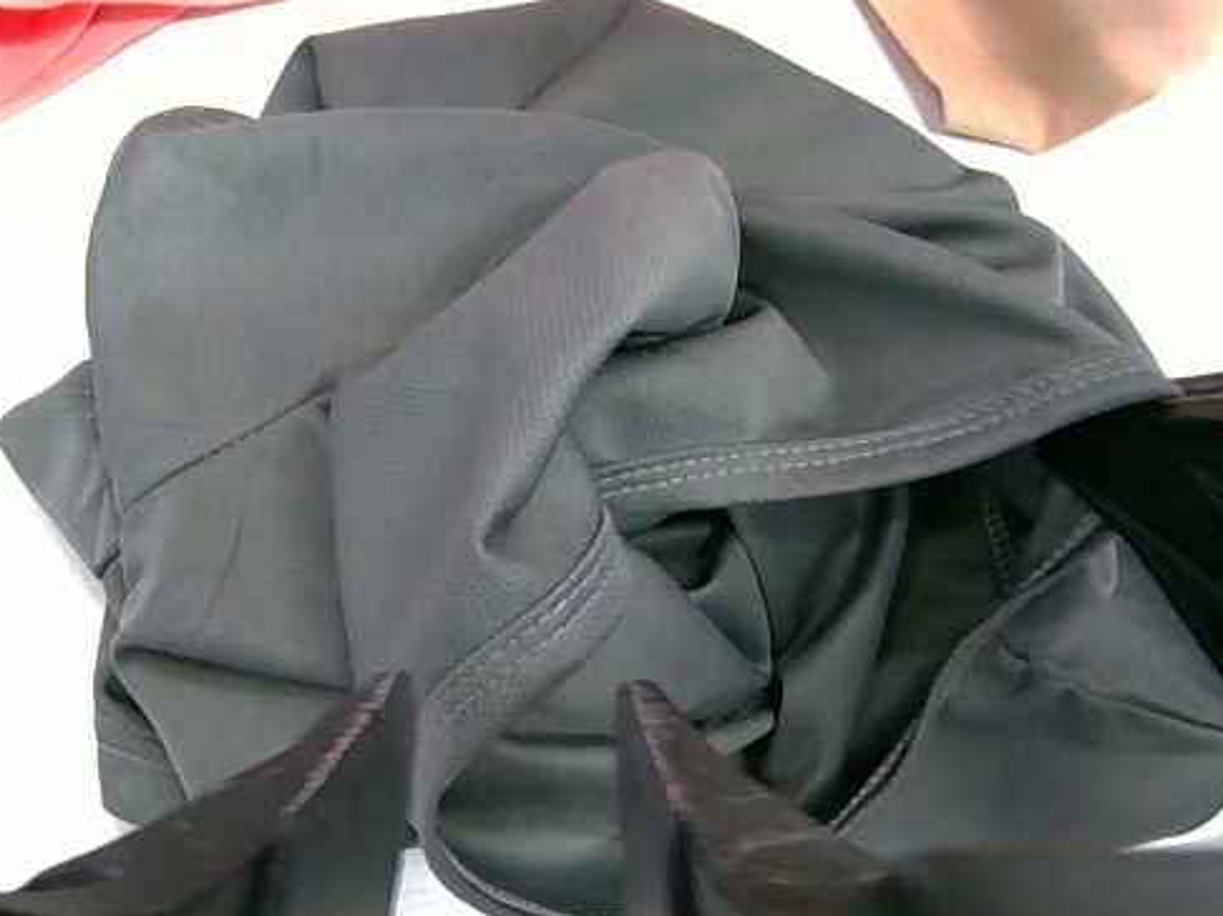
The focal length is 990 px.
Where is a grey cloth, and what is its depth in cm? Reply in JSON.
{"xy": [569, 358], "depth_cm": 16.1}
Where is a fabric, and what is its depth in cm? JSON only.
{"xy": [3, 39], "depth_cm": 24.3}
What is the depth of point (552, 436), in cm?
16.1
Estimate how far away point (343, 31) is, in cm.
24.6
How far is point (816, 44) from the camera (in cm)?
29.3
